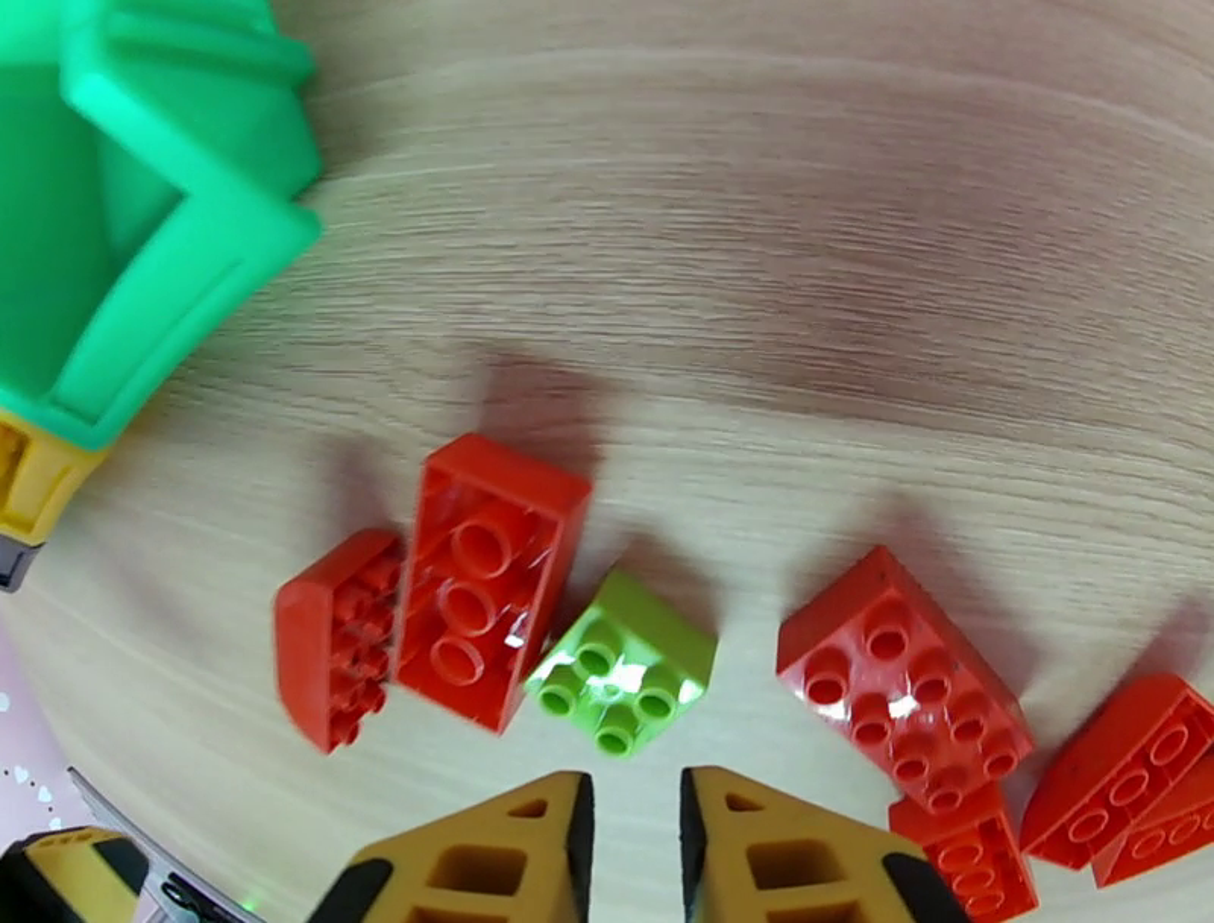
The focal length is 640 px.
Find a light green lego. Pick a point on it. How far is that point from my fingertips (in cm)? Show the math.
Where the fingertips would meet: at (642, 794), depth ≈ 9.0 cm
Light green lego: at (630, 668), depth ≈ 13.2 cm
Ahead = object depth − fingertip depth = 13.2 − 9.0 = 4.2 cm
Right of the fingertips ≈ -0.2 cm
Down from the fingertips ≈ -0.9 cm
Total distance = √(ahead² + right² + down²) = √(4.2² + (-0.2)² + (-0.9)²) = 4.3 cm
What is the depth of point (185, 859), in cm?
34.7
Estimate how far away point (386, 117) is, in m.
0.125
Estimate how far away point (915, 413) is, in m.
0.120
